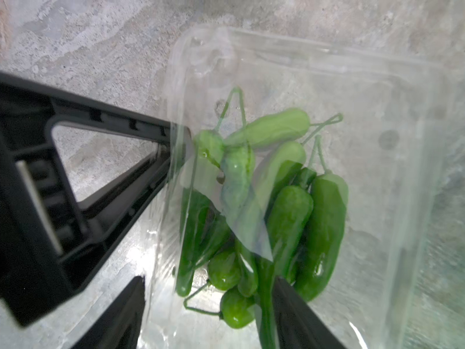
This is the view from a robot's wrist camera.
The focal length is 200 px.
the small shiny green peppers at (292, 217) along-axis offset from the gripper tips	3.5 cm
the small shiny green peppers at (292, 217) left/right of gripper	Right
fingers-to-small shiny green peppers at (292, 217) vertical offset, gripper frame	Up by 1.1 cm
